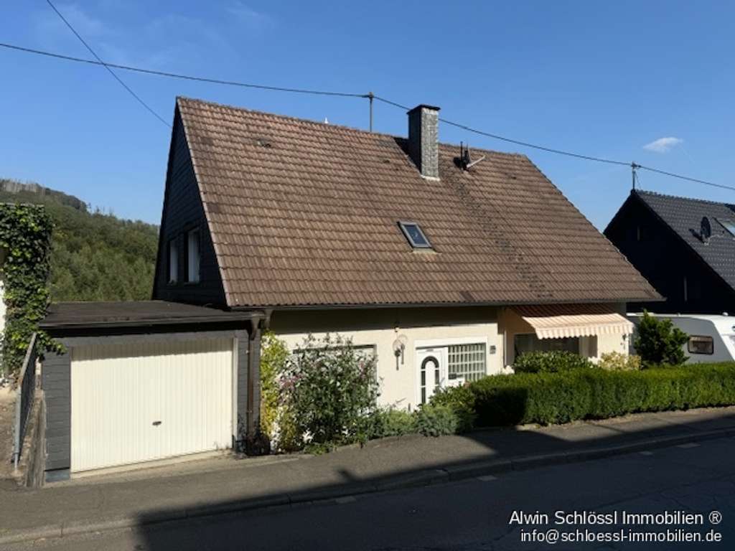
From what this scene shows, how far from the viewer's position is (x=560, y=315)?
47.2 ft

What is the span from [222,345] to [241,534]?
4.54 meters

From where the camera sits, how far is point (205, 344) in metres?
10.4

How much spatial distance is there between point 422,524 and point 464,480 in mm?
2098

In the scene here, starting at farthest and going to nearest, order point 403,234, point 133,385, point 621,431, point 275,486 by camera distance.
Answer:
point 403,234, point 621,431, point 133,385, point 275,486

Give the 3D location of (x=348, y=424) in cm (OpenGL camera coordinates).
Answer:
(-33, -262, -1035)

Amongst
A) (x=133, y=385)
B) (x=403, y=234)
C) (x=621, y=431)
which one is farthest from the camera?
(x=403, y=234)

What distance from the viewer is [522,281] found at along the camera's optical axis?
14.3 m

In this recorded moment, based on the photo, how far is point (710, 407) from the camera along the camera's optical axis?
48.2 feet

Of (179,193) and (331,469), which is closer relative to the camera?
(331,469)

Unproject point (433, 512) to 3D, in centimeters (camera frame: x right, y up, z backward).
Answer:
(81, -289, -716)

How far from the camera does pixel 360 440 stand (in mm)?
10328

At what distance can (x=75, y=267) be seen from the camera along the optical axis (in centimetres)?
2238

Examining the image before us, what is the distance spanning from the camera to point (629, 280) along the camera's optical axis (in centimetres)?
1614

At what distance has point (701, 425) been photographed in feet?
40.6

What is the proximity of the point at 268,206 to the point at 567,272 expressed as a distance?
26.1 ft

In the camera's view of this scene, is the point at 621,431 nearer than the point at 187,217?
Yes

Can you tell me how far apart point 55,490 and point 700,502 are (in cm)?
834

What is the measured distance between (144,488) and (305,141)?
1048cm

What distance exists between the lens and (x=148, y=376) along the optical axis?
9.91 meters

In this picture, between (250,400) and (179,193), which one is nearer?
(250,400)

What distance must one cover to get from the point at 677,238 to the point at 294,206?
1751 cm

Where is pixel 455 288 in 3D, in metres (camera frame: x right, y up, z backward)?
(1.96, -0.30, -13.12)
